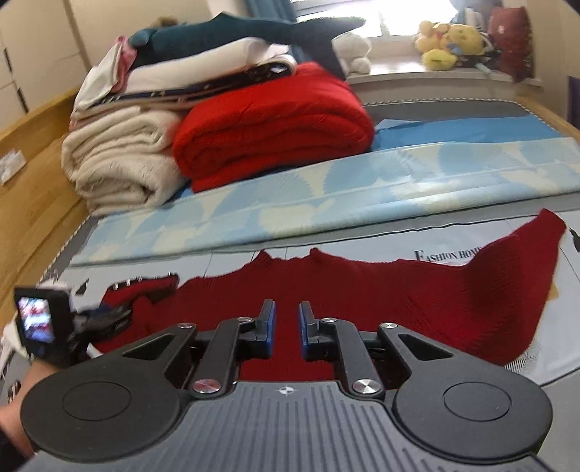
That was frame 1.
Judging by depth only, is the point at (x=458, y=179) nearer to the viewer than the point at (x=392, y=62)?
yes
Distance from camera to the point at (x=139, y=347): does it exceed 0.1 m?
no
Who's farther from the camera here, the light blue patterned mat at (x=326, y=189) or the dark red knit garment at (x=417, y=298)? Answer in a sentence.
The light blue patterned mat is the farther one.
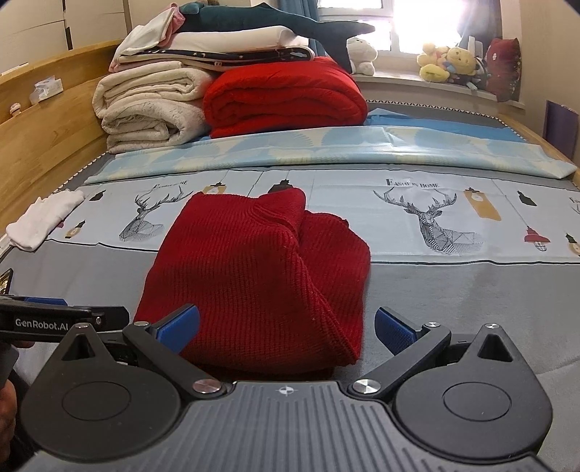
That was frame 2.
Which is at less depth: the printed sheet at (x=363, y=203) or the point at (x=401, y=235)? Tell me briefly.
The point at (x=401, y=235).
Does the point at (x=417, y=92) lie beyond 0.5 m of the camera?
yes
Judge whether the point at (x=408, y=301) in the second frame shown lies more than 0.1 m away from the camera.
yes
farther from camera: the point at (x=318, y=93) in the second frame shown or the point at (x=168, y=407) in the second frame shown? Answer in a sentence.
My answer is the point at (x=318, y=93) in the second frame shown.
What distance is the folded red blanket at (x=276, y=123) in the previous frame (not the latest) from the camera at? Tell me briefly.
Approximately 0.626 m.
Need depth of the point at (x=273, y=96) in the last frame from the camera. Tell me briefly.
0.790 m.
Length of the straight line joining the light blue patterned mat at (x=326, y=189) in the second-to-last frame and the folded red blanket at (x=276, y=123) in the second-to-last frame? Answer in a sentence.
That's roughly 0.208 m.
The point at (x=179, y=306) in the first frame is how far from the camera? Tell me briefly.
Approximately 0.439 m.
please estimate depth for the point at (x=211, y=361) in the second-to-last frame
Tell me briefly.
Roughly 0.068 m from the viewpoint.
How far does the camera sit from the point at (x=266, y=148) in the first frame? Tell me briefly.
About 0.693 m.
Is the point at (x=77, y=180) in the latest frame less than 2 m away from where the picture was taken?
yes
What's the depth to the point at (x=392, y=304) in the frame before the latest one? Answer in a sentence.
That's 0.347 m.
